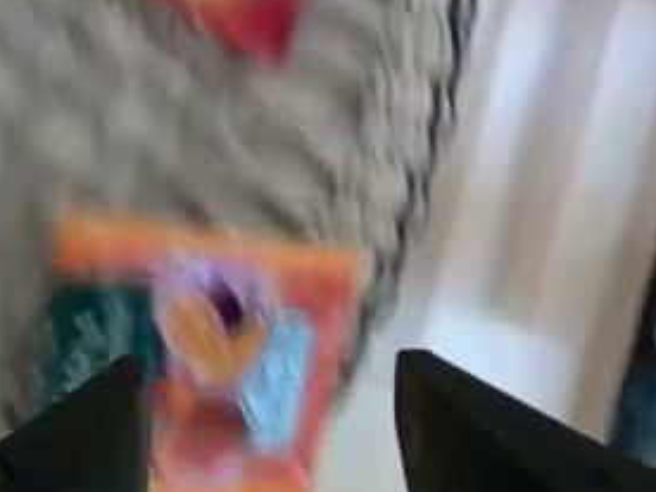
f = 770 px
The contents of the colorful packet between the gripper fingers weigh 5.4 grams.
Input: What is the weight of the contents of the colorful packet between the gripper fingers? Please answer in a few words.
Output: 5.4 grams
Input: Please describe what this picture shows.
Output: The blurry picture shows two dark gripper fingers above a colorful orange-red packet on a grey, textured mat, with part of another red item at the top and a pale, shiny surface to the right.
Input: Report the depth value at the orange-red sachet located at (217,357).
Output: 7.0in
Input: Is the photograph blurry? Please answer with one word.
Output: Yes
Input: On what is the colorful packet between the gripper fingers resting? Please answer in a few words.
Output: On a grey, textured mat
